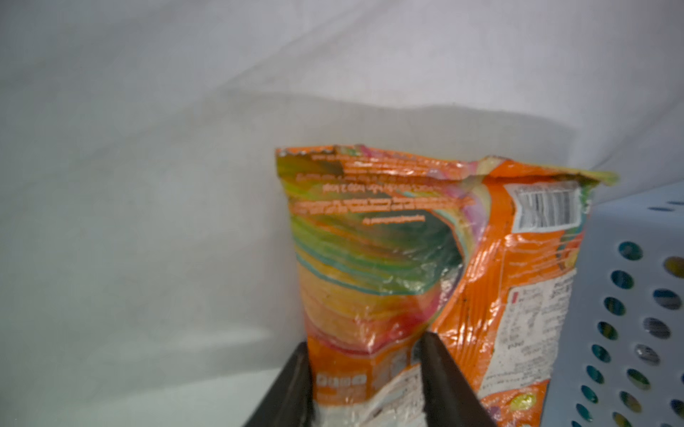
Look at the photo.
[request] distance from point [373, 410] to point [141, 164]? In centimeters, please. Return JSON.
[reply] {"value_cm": 9.8}
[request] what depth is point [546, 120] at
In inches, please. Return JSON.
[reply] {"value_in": 3.7}
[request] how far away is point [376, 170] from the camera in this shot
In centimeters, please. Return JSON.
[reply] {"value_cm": 7.4}
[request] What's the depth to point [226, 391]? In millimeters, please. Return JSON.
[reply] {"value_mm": 91}
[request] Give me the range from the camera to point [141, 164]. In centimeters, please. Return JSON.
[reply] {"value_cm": 6.2}
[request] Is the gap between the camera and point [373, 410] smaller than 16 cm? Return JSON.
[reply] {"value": true}
